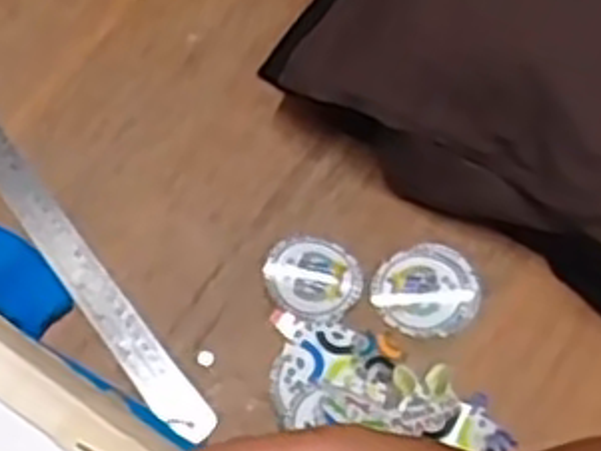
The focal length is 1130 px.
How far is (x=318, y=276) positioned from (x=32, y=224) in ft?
0.65

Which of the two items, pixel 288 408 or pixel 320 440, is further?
pixel 288 408

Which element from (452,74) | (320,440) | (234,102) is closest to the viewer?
(320,440)

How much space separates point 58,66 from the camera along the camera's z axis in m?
0.81

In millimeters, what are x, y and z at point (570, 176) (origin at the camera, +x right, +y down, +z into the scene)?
(171, -31, 733)

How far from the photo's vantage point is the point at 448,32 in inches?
29.27

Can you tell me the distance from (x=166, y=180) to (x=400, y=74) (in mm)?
174

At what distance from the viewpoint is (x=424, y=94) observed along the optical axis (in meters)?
0.73

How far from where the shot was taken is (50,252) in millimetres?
757

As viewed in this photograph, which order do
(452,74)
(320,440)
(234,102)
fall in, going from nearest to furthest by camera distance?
(320,440), (452,74), (234,102)

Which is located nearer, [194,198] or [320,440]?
[320,440]

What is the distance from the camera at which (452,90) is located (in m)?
0.73

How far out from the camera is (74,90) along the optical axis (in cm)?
80.7

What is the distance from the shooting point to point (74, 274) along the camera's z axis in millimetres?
752

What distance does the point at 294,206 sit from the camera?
0.78 metres

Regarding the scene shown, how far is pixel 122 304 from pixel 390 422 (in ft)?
0.63

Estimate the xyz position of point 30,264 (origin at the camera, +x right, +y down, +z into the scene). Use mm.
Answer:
(-181, 26, 750)

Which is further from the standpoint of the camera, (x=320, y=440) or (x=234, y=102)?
(x=234, y=102)

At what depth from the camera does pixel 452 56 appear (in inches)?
28.91

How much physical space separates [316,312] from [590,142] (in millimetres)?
208

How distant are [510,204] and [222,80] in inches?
8.72

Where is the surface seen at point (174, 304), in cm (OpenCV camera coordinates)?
(-8.4, 5.3, 75.5)

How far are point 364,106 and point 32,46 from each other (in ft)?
0.84
